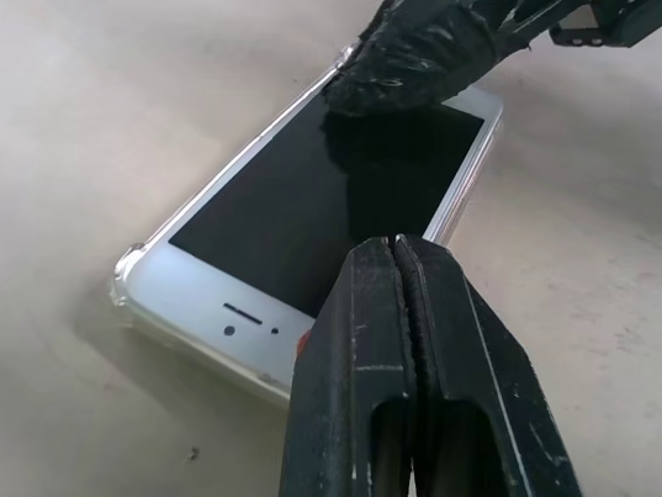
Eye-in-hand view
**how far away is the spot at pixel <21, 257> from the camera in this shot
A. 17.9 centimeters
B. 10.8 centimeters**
B. 10.8 centimeters

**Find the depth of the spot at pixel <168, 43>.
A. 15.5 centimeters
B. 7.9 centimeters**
A. 15.5 centimeters

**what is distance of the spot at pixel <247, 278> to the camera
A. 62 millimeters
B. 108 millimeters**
B. 108 millimeters

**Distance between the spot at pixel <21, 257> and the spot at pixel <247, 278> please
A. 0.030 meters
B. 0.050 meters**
B. 0.050 meters

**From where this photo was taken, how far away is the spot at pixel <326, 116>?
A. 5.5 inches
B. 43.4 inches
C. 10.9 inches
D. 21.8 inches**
A. 5.5 inches

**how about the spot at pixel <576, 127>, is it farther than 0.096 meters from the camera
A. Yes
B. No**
A. Yes

